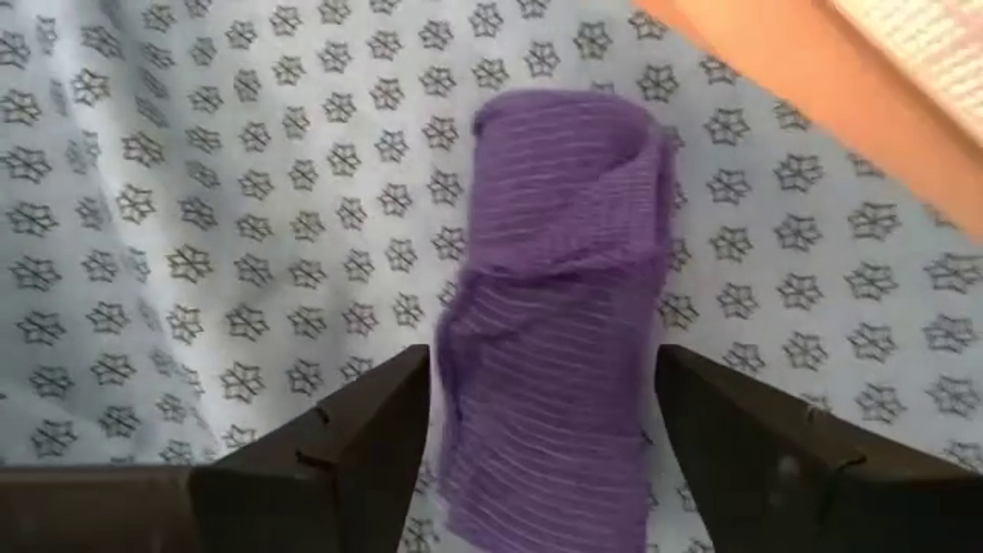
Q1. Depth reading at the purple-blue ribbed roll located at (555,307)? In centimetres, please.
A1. 11cm

